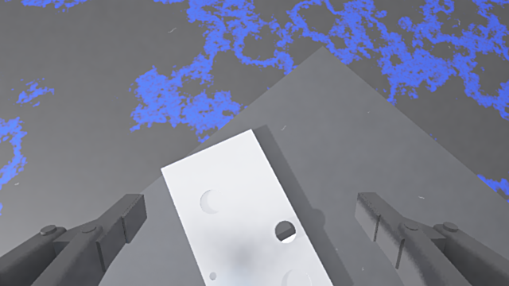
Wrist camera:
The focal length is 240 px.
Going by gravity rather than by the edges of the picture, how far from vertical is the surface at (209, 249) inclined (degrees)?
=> 90
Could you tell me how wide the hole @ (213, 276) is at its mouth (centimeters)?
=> 0.7
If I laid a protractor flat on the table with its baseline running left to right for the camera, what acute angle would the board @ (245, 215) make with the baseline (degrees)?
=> 64
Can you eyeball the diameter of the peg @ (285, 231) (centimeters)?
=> 2.1
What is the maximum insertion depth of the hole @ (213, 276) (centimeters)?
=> 0.4
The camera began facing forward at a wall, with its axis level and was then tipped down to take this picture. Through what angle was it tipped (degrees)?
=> 71
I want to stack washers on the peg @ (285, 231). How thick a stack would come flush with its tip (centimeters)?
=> 0.8
